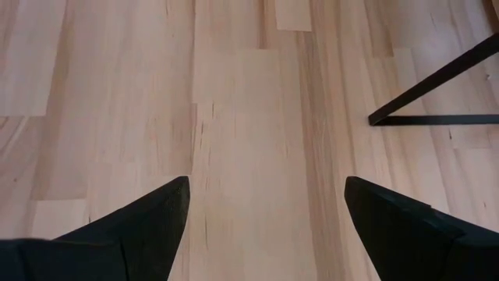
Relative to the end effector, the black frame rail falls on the right.
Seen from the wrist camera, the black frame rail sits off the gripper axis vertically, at 5.5 centimeters up.
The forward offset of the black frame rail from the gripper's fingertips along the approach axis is 6.1 centimeters.
